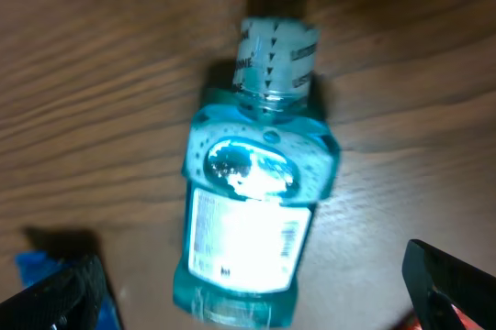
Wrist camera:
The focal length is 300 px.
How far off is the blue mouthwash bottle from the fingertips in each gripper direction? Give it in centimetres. Right by 0.7 cm, up by 1.9 cm and forward by 4.2 cm
